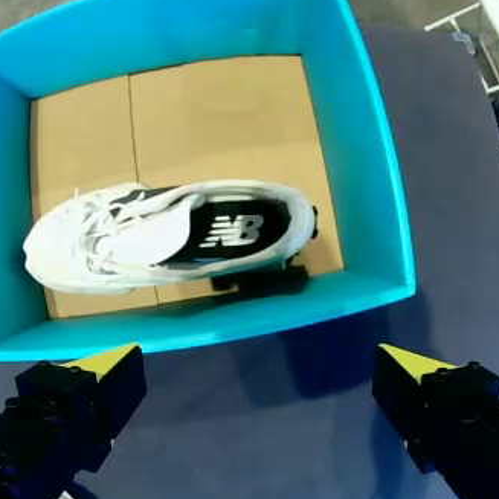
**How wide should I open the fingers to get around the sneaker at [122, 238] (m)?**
0.072 metres

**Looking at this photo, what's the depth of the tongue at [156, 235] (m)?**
0.226 metres

